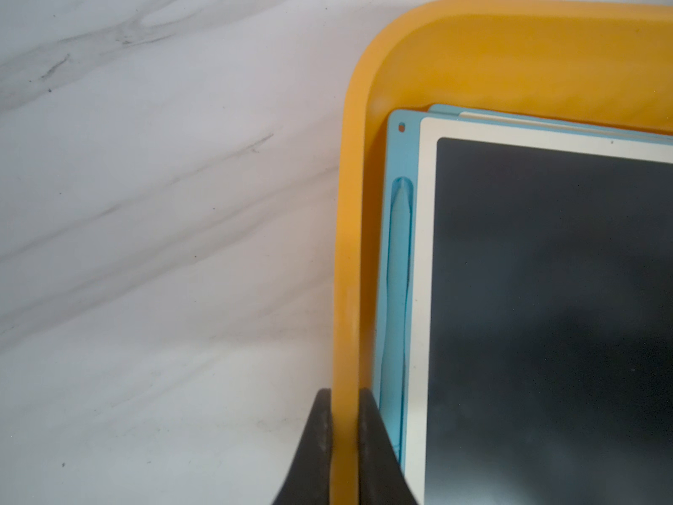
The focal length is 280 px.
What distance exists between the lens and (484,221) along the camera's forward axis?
125 millimetres

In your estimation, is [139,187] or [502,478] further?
[139,187]

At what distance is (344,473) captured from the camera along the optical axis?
0.080 metres

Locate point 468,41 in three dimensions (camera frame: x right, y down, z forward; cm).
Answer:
(5.5, -8.1, 11.3)

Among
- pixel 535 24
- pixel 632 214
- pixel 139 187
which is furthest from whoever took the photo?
pixel 139 187

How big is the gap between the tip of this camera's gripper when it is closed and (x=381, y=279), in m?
0.048

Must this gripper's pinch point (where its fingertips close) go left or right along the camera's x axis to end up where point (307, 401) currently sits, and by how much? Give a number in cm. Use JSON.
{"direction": "left", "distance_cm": 1.9}

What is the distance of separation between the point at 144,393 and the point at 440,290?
152 mm

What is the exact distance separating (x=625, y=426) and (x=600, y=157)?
11.3 cm

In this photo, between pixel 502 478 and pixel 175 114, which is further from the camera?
pixel 175 114

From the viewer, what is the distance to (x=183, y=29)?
177 mm

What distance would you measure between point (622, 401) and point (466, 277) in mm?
83

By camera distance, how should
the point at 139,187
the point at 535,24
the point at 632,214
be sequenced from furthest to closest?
the point at 139,187, the point at 632,214, the point at 535,24

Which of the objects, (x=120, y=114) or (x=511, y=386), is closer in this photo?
(x=511, y=386)

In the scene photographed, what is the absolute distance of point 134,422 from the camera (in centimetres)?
14.5

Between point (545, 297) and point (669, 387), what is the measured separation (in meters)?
0.065

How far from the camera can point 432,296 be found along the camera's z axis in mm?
121

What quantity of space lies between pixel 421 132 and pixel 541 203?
63 mm

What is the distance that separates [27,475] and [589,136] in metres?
0.308

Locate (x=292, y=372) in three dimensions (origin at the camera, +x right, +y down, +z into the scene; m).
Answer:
(-0.023, 0.059, 0.150)

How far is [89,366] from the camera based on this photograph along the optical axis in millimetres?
147

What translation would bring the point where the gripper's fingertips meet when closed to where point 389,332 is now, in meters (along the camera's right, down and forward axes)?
(0.019, -0.017, 0.023)

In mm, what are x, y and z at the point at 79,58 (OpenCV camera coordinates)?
(-154, -109, 173)

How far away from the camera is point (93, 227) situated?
0.157 metres

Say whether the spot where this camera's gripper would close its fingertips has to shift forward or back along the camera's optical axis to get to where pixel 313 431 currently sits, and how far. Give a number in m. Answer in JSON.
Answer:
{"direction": "back", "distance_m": 0.021}

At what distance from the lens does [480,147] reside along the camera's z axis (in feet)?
0.421

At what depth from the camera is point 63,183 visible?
0.527ft
